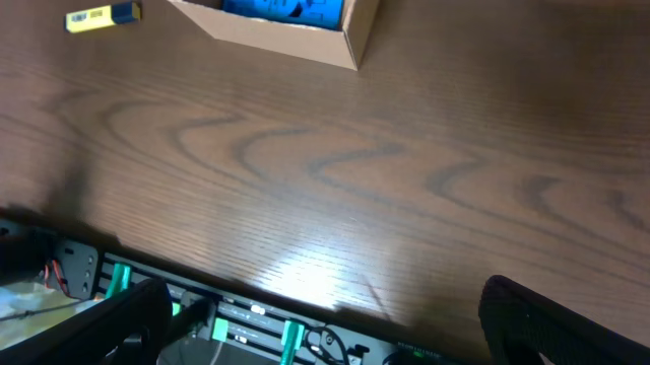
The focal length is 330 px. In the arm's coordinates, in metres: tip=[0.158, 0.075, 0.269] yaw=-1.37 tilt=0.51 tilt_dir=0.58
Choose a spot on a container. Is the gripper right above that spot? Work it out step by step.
Container: pixel (295, 37)
Where the gripper would land: (374, 223)
Offset right in the picture ≈ -0.076 m
Offset up in the picture ≈ 0.192 m
Picture right, in the arm's axes = (cos(yaw), sin(yaw)) = (cos(-1.37), sin(-1.37)) = (0.199, -0.980)
Picture up, in the arm's axes = (-sin(yaw), cos(yaw)) = (0.980, 0.199)
Move = offset right * picture right + offset up * picture up = -0.076 * (0.199, -0.980) + 0.192 * (0.980, 0.199) = (0.173, 0.113) m
Goal = tip + move = (0.158, 0.075) + (0.173, 0.113) = (0.331, 0.188) m
Length of the move = sqrt(0.173^2 + 0.113^2) = 0.207 m
Lined up (within 0.02 m)? 0.207 >= 0.02, so no
